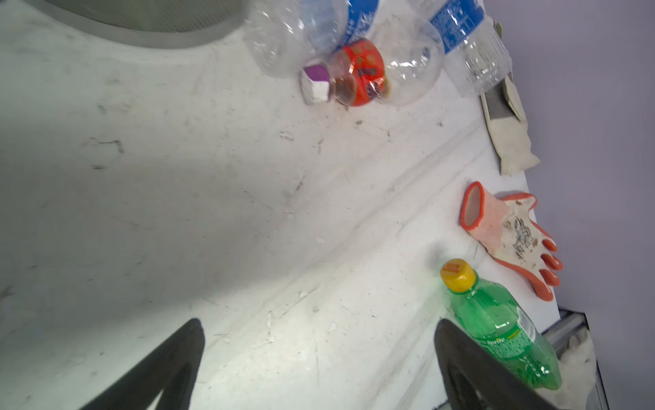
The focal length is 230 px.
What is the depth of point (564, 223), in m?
0.411
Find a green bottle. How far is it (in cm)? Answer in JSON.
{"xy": [490, 315], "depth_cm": 23.7}
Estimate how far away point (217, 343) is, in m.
0.170
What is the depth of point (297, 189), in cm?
21.6
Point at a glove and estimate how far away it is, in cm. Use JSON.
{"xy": [496, 221], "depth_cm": 32.0}
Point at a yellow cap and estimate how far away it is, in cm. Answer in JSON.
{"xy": [458, 274], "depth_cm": 24.1}
